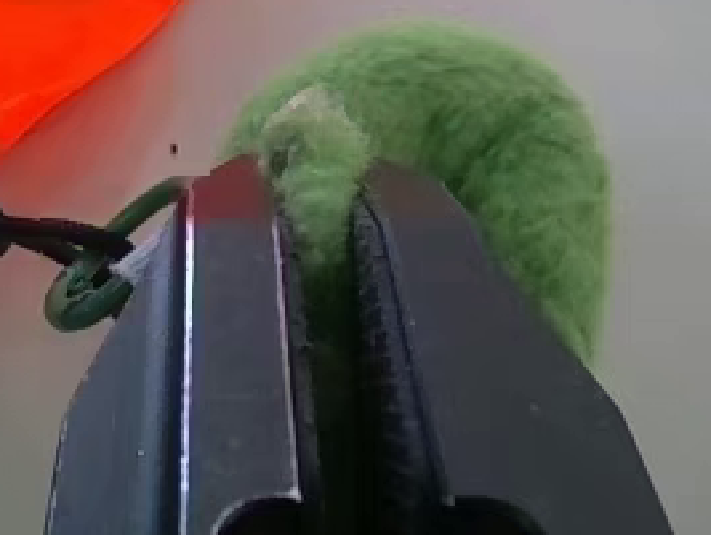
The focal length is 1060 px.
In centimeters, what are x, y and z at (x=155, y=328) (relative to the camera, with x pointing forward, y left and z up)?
(6.9, 1.3, -0.4)

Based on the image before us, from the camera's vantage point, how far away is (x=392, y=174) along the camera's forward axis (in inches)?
3.53

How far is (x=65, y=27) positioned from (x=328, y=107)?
12.2 cm

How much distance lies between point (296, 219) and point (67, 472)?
0.03m

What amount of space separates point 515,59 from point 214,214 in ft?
0.16

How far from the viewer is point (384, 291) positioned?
0.07m

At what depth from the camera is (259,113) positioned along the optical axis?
0.11 meters

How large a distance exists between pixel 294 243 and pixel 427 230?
0.40 inches

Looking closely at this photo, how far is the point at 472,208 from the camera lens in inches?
4.18

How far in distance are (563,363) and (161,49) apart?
0.15 metres

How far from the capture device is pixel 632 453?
6.7 cm

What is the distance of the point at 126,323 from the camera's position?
0.233 feet

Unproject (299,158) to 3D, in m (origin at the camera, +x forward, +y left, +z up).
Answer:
(0.089, 0.005, 0.009)

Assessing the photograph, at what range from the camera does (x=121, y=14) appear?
8.00 inches

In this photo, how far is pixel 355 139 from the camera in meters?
0.09

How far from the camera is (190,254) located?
0.07 metres

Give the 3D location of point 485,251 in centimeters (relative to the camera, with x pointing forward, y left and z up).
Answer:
(7.8, -0.9, 0.1)

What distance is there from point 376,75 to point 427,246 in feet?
0.12
